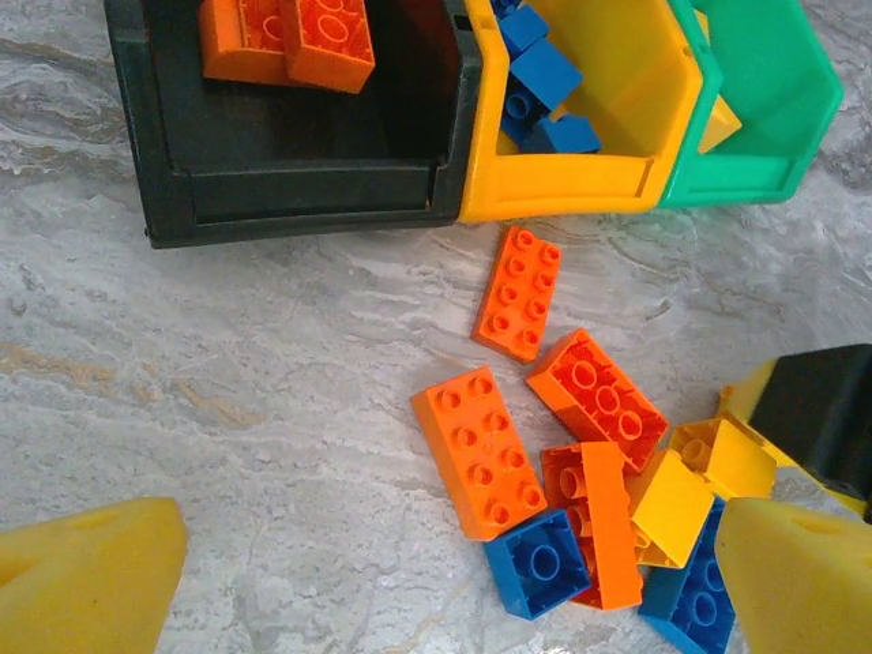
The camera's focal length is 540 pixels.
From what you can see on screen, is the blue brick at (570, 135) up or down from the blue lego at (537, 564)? up
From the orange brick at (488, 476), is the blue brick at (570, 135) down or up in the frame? up
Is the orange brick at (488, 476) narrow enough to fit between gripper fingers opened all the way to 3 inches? yes
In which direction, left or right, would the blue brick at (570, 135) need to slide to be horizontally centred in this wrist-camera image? left
